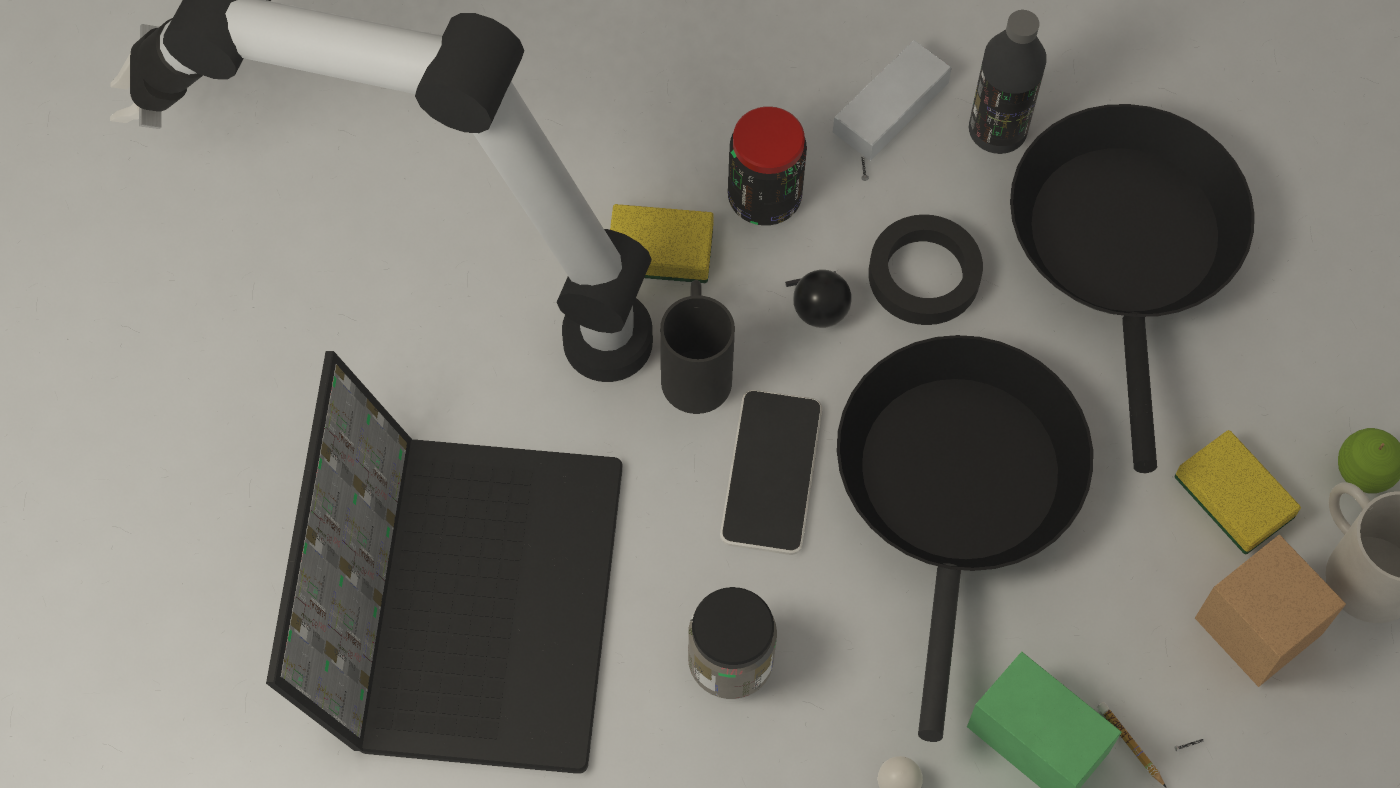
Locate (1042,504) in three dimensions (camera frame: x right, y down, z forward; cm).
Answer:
(32.3, 10.4, 217.0)

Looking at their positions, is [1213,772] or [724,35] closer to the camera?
[1213,772]

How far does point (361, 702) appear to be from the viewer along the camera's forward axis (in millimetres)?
2056

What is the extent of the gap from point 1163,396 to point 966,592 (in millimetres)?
284

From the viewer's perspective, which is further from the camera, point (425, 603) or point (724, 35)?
point (724, 35)

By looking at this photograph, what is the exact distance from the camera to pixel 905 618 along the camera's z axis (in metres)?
2.125

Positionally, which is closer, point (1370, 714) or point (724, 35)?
point (1370, 714)

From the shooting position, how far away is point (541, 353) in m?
2.237

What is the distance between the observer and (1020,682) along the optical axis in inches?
79.84

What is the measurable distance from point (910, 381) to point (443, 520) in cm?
46.5

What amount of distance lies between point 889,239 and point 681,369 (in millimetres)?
278

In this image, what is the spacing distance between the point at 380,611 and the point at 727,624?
0.327 meters

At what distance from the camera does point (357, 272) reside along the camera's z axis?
227.2 cm

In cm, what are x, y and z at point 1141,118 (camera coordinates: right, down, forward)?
(44.4, -27.7, 231.5)

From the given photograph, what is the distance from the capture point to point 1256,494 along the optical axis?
215.4 centimetres

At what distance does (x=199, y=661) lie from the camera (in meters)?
2.101

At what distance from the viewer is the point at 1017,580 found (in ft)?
7.028

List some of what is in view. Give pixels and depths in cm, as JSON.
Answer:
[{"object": "ball", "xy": [822, 298], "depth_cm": 220.4}, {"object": "box", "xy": [1269, 610], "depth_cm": 204.2}]
